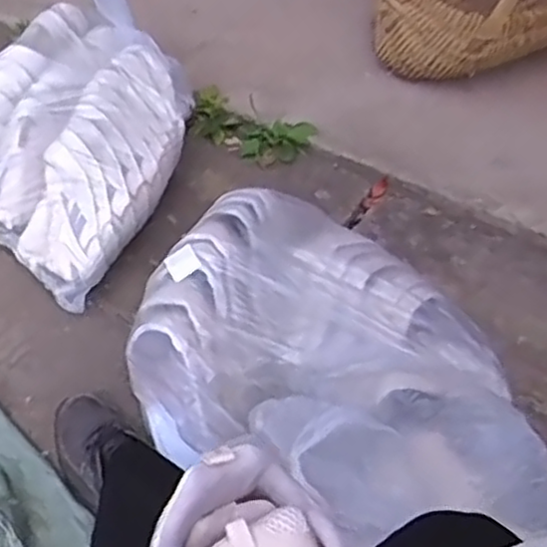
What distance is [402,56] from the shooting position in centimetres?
142.1

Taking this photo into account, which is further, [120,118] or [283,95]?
[283,95]

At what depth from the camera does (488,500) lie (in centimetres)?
75.9

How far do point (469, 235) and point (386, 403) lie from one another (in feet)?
1.669

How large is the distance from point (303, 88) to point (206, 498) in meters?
1.204

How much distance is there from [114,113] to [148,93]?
82 mm

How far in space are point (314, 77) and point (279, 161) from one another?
0.253 meters

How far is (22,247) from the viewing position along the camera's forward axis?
1.103 m

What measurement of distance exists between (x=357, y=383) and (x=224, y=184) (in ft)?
1.864

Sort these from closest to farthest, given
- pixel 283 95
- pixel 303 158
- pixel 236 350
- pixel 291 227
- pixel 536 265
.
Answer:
pixel 236 350
pixel 291 227
pixel 536 265
pixel 303 158
pixel 283 95

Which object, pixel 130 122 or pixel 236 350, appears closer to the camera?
pixel 236 350

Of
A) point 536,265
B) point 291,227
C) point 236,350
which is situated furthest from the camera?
point 536,265

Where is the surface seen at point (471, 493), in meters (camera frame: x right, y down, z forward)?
(0.194, 0.217, 0.770)

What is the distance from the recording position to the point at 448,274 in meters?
1.189

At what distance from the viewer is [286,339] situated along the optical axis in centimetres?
94.0

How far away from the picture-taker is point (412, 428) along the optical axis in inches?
31.93

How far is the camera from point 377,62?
57.40 inches

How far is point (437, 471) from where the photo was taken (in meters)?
0.791

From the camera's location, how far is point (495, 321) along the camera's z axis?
1135mm

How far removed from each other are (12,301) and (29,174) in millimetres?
201

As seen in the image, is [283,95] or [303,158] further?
[283,95]

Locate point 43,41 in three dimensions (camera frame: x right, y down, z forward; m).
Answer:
(-0.392, -0.396, 1.212)

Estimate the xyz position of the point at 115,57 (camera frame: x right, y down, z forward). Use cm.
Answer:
(-26.4, -36.0, 119.7)
